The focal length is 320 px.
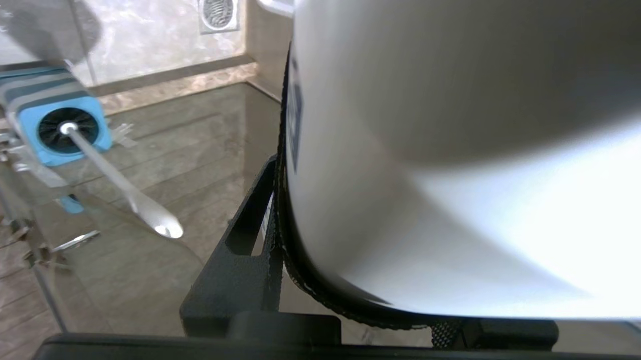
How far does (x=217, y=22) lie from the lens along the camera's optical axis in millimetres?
770

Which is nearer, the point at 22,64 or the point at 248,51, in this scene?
the point at 22,64

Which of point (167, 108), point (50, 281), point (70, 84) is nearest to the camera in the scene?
point (50, 281)

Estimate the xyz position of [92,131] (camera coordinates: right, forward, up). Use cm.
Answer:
(-38.0, 53.3, 8.2)

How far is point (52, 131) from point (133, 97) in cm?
20.7

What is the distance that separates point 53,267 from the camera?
39.7 centimetres

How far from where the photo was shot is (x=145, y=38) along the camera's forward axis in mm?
672

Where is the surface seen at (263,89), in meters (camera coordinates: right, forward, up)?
(-0.149, 0.835, 0.235)

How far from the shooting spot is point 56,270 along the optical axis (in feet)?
1.295

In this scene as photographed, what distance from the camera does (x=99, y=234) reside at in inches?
17.59

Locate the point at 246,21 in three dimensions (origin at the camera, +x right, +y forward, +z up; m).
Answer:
(-0.190, 0.820, 0.407)

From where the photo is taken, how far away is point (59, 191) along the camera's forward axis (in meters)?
0.486

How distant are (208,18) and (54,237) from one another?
0.565 metres

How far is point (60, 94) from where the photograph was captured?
486 mm

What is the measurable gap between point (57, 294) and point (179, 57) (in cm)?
56.0

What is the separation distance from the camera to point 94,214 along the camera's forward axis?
18.47 inches

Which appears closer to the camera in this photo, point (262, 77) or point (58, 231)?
point (58, 231)

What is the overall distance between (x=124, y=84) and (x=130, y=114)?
0.063 meters

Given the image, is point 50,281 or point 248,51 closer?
point 50,281

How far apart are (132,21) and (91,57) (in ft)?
0.347

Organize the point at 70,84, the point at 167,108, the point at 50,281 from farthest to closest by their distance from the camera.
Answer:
the point at 167,108 > the point at 70,84 > the point at 50,281

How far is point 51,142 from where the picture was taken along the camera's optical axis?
0.491 metres

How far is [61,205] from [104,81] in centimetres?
31.0
